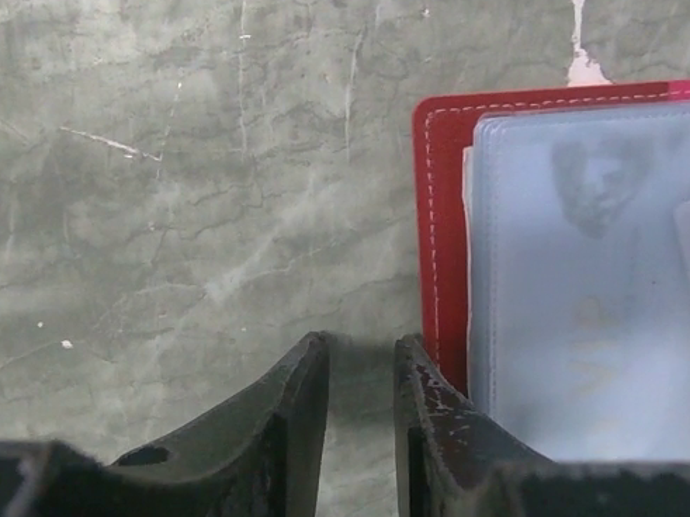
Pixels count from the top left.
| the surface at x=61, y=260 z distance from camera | 146 millimeters |
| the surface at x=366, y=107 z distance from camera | 135 millimeters |
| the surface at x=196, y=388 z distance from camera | 156 millimeters |
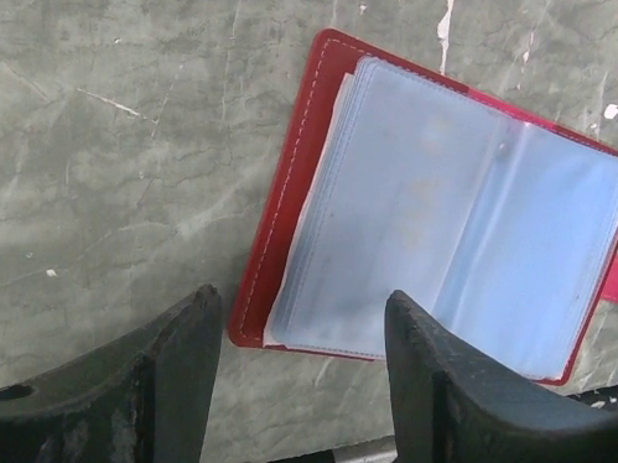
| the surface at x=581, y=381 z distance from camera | 253 millimeters |
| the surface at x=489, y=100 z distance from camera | 188 millimeters |
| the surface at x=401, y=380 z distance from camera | 116 millimeters |
